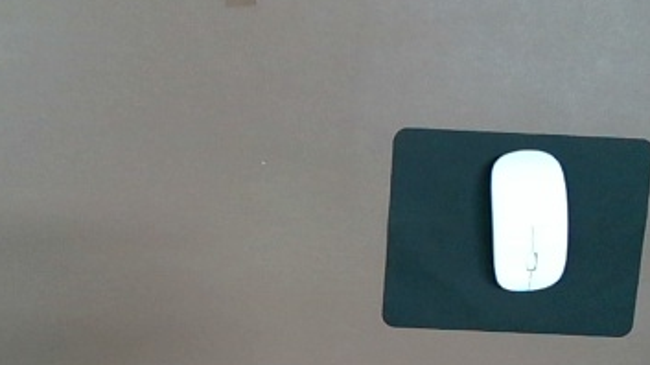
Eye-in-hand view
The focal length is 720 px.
The camera is separated from the white mouse near (527, 187) by 55.3 cm.
The span of the white mouse near (527, 187) from edge to edge is 5.9 cm.
The estimated length of the white mouse near (527, 187) is 11.1 cm.
